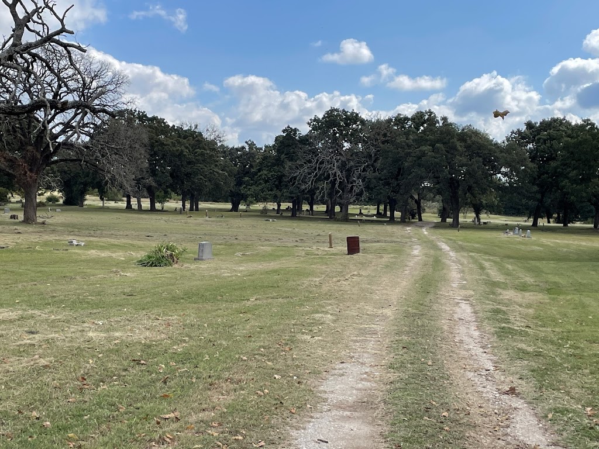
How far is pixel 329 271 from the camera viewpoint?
52.2ft

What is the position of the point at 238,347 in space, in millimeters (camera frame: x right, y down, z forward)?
(-909, 1831, 7133)

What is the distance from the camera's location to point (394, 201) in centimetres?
6475

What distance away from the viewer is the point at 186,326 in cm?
828

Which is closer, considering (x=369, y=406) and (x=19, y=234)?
(x=369, y=406)

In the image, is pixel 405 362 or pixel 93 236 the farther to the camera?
pixel 93 236

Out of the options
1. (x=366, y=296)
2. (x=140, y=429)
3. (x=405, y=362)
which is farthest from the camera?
(x=366, y=296)

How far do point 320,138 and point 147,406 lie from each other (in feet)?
195

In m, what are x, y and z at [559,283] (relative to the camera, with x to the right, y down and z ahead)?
(8.13, 1.86, 15.00)

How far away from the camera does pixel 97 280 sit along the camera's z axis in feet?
42.3

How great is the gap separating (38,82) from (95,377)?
20.1 meters

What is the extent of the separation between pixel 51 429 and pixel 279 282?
9090mm

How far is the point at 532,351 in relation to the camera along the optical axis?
24.3ft

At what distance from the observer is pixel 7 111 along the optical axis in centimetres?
2038

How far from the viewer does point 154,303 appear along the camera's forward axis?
10.2m

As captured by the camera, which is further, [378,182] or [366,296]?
[378,182]

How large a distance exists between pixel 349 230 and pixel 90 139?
21914 millimetres

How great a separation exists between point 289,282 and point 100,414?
28.7 ft

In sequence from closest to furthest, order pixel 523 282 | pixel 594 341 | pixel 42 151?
pixel 594 341
pixel 523 282
pixel 42 151

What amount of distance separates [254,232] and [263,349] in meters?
29.1

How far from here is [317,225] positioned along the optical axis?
1964 inches

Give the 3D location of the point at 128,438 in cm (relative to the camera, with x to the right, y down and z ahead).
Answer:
(-152, 190, 427)

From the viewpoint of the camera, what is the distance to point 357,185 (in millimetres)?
60469
